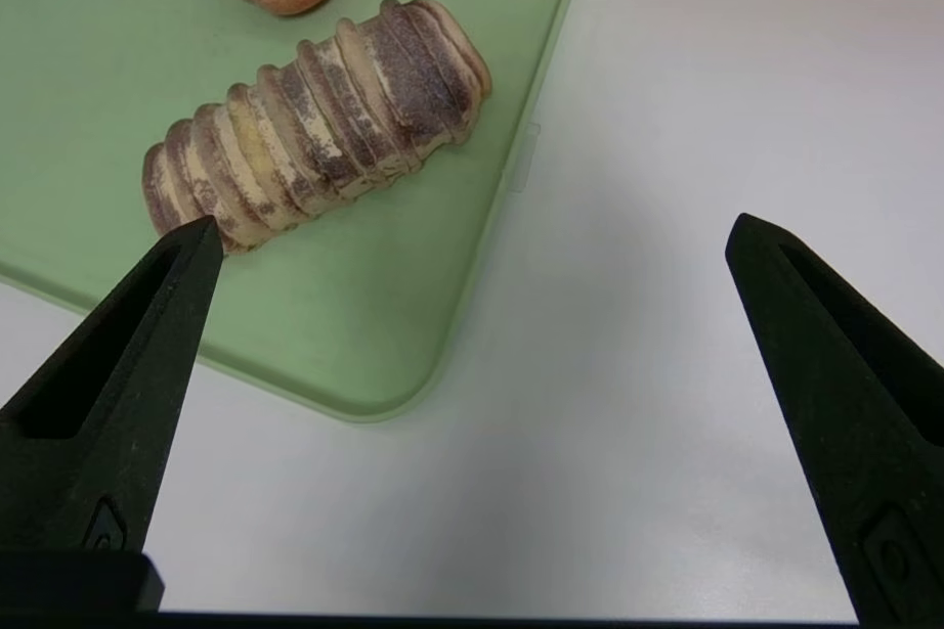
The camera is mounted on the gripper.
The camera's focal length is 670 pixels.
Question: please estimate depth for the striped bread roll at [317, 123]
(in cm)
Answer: The depth is 25.7 centimetres.

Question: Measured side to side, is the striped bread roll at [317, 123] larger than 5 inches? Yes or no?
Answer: no

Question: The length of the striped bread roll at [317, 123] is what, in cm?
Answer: around 14.8 centimetres

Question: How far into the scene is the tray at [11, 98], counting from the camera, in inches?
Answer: Its depth is about 14.1 inches.

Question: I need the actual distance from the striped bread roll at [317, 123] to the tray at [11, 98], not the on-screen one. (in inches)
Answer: Close to 8.3 inches.

